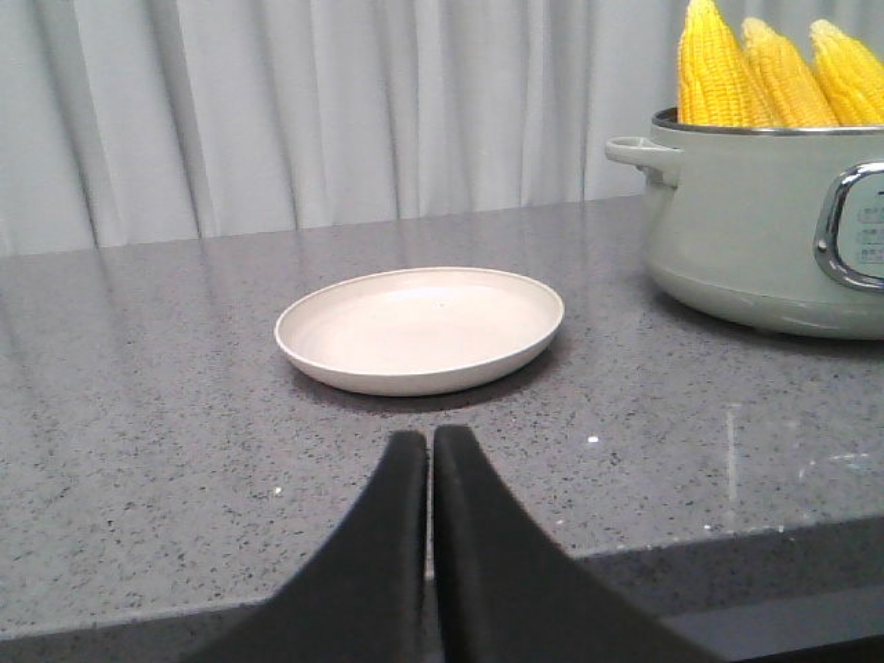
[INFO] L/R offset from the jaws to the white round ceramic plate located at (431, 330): Right by 0.01 m
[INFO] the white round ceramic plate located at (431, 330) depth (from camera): 0.49 m
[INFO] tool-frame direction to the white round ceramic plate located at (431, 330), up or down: Down
